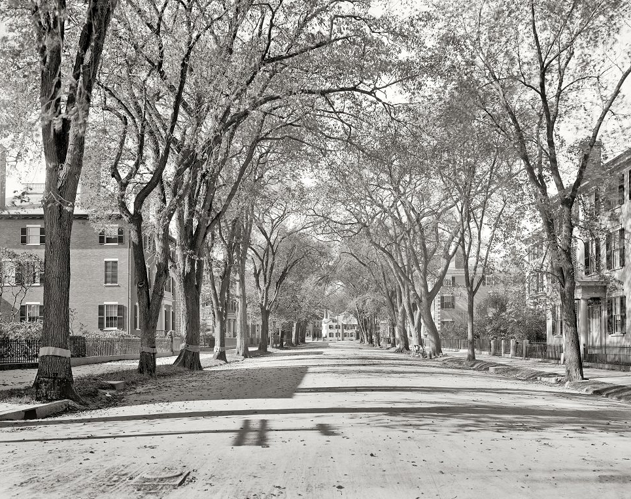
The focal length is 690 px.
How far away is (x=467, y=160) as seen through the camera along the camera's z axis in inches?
1136

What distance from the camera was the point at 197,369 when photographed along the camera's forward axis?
26.7 metres

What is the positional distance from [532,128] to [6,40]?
16955mm

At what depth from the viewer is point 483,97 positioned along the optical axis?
852 inches

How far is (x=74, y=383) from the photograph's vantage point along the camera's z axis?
54.7 ft

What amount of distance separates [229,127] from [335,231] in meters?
21.1

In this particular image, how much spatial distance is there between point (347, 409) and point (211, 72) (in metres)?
10.8

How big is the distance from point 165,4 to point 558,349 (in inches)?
1062

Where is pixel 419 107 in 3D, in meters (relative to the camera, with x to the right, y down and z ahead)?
(3.21, -4.38, 21.23)

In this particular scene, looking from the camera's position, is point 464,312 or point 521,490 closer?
point 521,490

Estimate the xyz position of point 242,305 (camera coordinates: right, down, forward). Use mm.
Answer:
(-4485, 3403, 42228)

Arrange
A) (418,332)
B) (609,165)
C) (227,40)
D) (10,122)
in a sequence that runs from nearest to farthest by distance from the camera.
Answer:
1. (10,122)
2. (227,40)
3. (609,165)
4. (418,332)

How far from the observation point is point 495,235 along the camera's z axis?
33.2 metres

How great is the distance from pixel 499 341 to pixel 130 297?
26025 millimetres

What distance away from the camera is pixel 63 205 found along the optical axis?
12596 mm

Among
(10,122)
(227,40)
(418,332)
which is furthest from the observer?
(418,332)

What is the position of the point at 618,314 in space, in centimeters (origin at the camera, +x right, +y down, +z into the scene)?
(1520, 324, 3442)

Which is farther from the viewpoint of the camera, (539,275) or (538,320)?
(538,320)

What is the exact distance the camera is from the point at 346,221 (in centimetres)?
4217

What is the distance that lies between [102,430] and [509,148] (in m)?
15.8

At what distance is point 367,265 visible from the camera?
183ft

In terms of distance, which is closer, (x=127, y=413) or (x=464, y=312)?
(x=127, y=413)

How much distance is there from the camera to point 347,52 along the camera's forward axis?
19.1 m
